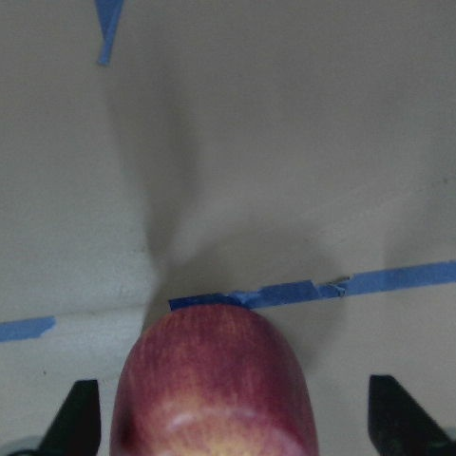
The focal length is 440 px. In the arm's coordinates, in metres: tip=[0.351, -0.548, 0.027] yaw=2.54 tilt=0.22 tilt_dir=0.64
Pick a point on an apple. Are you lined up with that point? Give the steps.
Apple: pixel (212, 384)
Where the gripper would land: (231, 387)
Gap right in the picture ≈ -0.007 m
Gap up in the picture ≈ 0.015 m
Picture right, in the arm's axes = (cos(yaw), sin(yaw)) = (cos(2.54), sin(2.54)) = (-0.824, 0.566)
Picture up, in the arm's axes = (-sin(yaw), cos(yaw)) = (-0.566, -0.824)
Move = gap right × picture right + gap up × picture up = -0.007 × (-0.824, 0.566) + 0.015 × (-0.566, -0.824) = (-0.003, -0.016) m
New position = tip + move = (0.351, -0.548) + (-0.003, -0.016) = (0.348, -0.564) m
Distance to move = √((-0.003)² + (-0.016)²) = 0.016 m
Lined up (within 0.02 m)? 0.016 < 0.02, so yes
